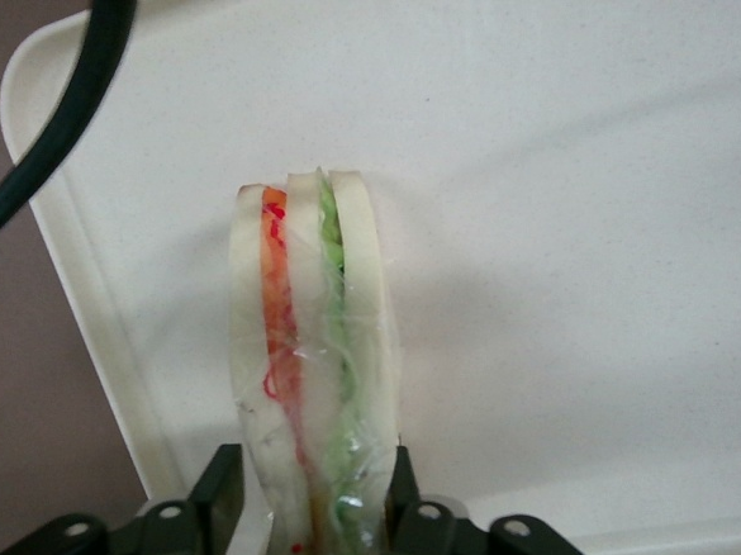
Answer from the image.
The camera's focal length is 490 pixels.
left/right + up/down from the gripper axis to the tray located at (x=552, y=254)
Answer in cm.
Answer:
The gripper should go 8.7 centimetres right and 6.9 centimetres up.
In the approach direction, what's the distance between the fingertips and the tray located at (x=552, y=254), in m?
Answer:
That'd be 0.030 metres.
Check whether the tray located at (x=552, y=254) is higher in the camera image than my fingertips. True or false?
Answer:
True.
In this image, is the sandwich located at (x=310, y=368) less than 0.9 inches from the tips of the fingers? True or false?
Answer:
false
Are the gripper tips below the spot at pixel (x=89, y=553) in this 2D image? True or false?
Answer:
False.
